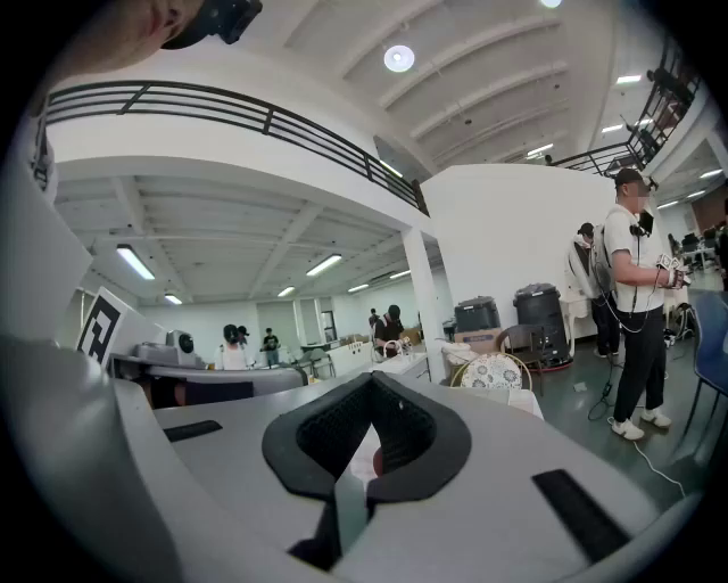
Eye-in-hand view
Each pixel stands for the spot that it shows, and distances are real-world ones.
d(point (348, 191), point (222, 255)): 2.43 m
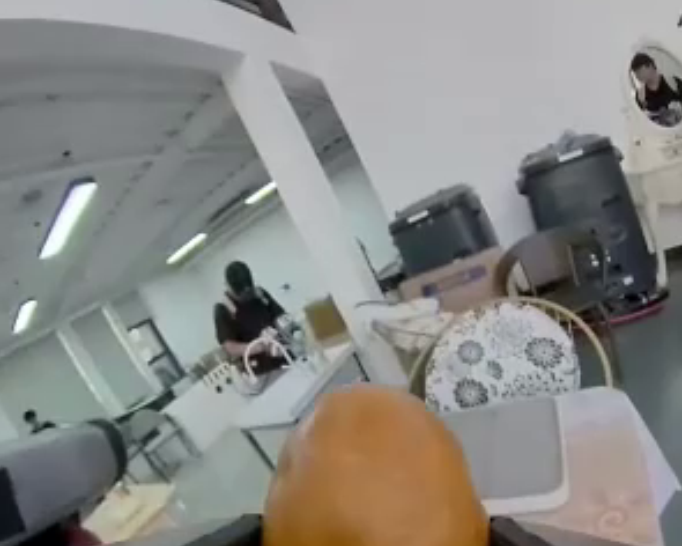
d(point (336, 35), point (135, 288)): 4.63 m
